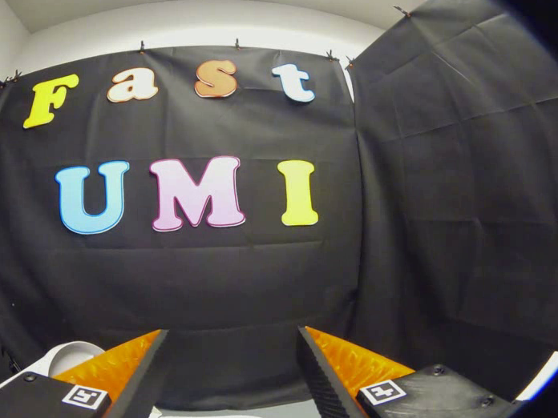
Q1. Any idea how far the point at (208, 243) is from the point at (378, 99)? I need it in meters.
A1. about 1.141m

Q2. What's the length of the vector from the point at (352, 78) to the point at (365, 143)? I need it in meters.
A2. about 0.496m

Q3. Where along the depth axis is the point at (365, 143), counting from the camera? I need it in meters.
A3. about 1.244m

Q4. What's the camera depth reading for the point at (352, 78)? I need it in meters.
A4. about 1.299m

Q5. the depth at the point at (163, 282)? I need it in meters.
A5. about 0.909m

